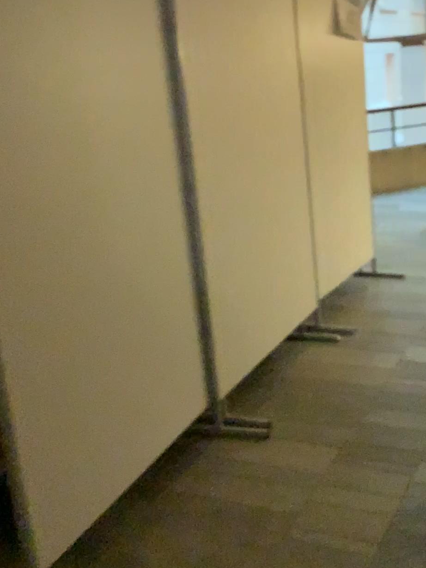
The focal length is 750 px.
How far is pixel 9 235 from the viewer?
202 centimetres

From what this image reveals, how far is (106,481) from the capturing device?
2503mm

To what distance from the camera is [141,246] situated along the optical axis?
2.64 metres

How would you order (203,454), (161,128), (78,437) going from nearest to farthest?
(78,437), (161,128), (203,454)

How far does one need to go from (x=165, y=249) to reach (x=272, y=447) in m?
0.90

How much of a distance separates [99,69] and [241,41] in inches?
42.8

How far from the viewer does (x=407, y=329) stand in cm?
403

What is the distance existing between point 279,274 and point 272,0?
4.45 feet

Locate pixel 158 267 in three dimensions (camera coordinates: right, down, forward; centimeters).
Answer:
(-20, -6, 275)

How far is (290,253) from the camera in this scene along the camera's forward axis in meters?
3.87

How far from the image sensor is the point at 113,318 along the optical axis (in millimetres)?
2494

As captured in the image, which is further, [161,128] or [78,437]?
[161,128]

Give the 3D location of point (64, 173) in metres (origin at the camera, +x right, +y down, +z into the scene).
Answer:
(-0.44, -0.33, 2.23)

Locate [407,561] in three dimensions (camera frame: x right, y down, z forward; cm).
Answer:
(58, 82, 226)

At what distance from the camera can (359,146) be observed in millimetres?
4767

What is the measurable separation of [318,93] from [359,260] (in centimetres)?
122

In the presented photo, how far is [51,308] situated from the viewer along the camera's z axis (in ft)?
7.21

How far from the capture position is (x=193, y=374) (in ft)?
10.00

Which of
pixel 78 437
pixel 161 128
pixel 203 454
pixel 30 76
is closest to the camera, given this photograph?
pixel 30 76

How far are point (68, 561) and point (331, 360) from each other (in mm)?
1749

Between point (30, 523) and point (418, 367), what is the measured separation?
6.77 feet
